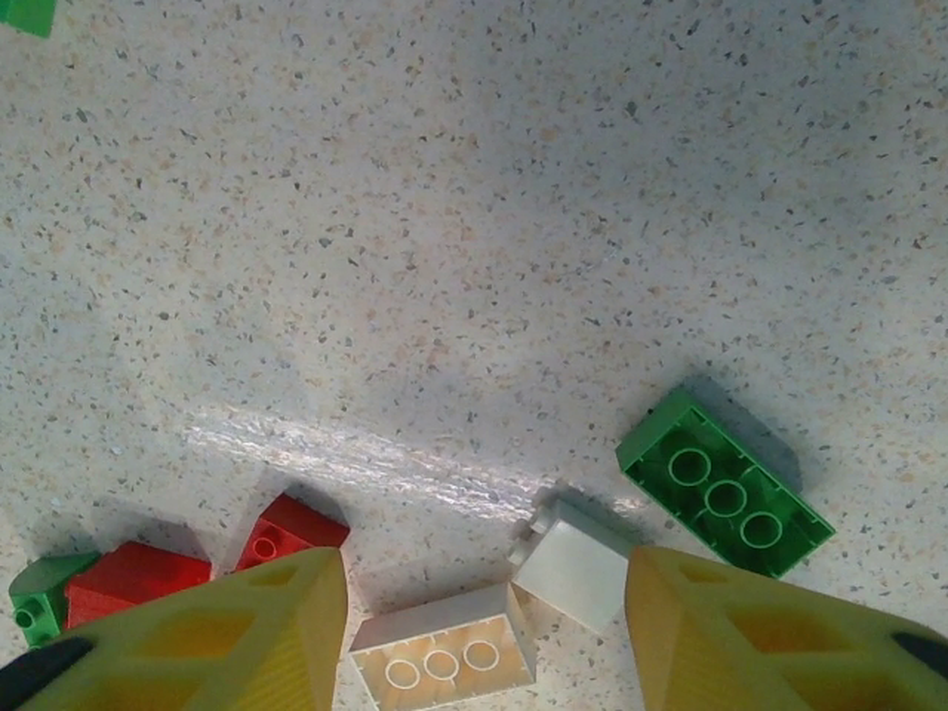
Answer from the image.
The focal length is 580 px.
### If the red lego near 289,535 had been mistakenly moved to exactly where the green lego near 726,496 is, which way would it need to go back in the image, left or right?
left

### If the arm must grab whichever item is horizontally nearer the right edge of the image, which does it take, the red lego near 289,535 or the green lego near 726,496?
the green lego

